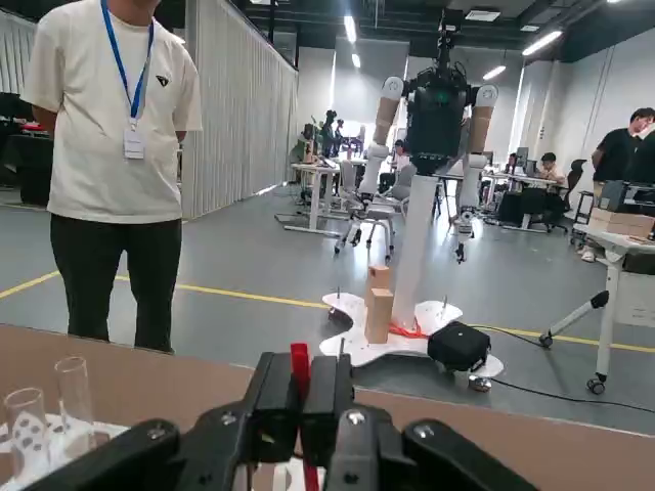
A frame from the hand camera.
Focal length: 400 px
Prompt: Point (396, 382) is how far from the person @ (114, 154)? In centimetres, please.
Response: 146 cm

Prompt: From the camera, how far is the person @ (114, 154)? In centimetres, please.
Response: 116 cm

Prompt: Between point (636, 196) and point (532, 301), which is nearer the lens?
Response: point (636, 196)

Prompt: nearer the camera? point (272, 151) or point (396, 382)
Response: point (396, 382)

